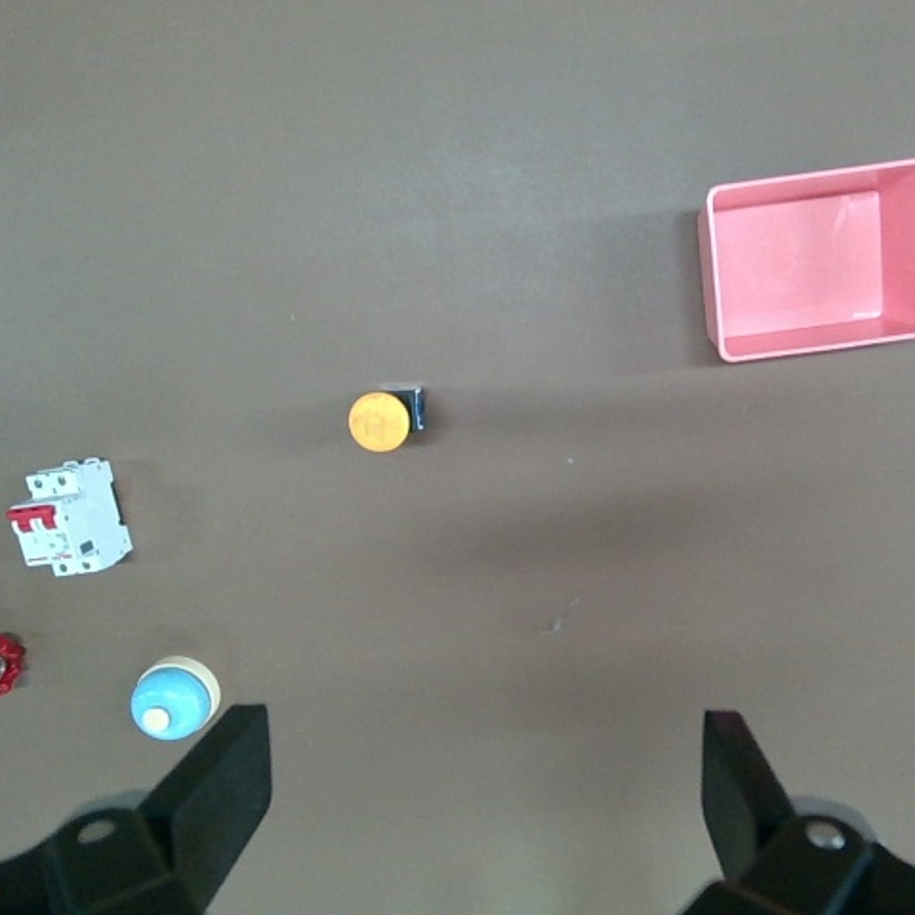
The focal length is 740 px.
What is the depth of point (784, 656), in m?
0.596
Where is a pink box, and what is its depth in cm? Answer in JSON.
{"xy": [818, 258], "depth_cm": 52.5}
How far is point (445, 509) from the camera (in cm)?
57.0
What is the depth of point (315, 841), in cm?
63.9
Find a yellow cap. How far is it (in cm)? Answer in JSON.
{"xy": [378, 420], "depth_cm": 47.6}
